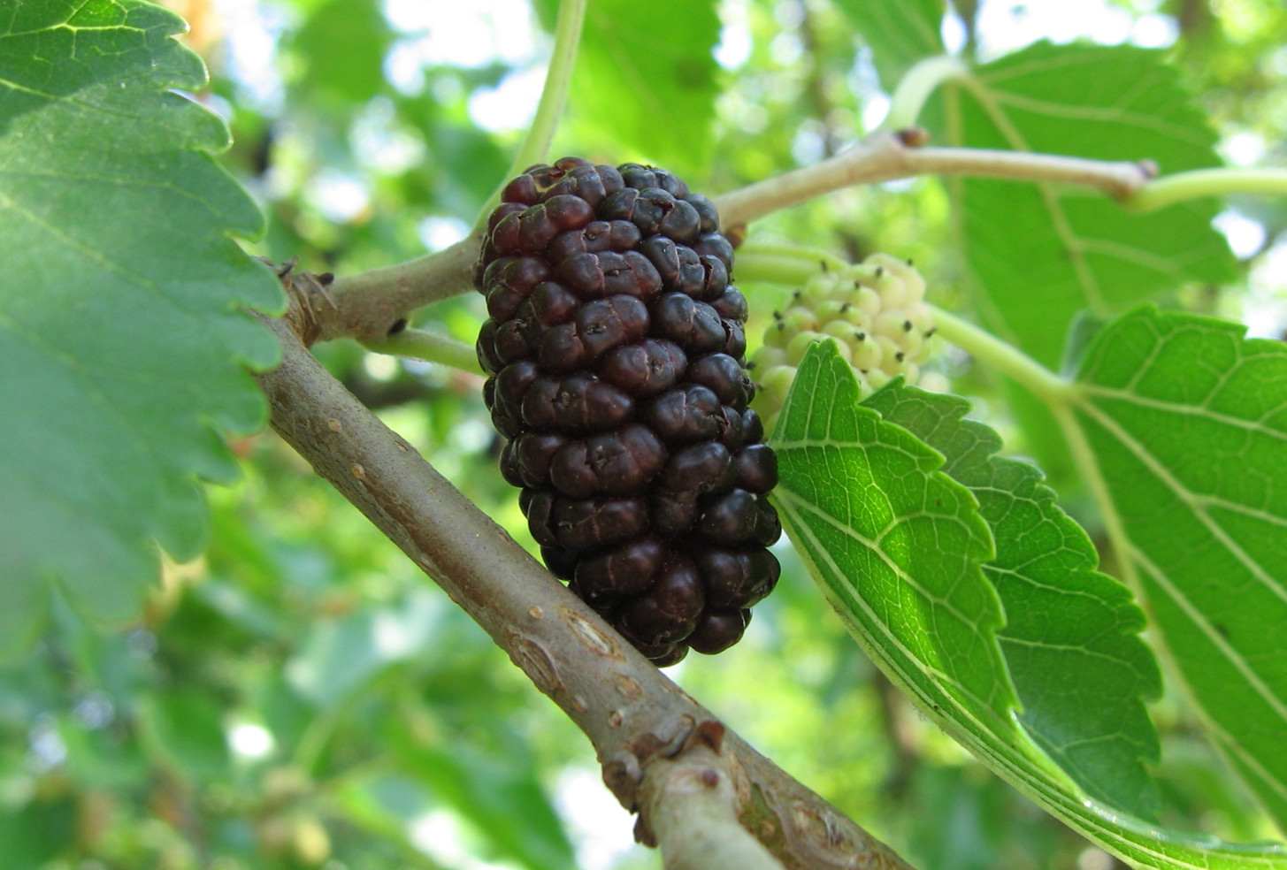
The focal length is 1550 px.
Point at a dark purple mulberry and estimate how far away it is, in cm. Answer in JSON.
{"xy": [628, 400], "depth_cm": 7.2}
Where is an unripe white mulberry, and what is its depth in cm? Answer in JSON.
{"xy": [856, 327], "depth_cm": 8.4}
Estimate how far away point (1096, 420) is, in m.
0.100
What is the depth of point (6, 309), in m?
0.061
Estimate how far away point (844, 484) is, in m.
0.071
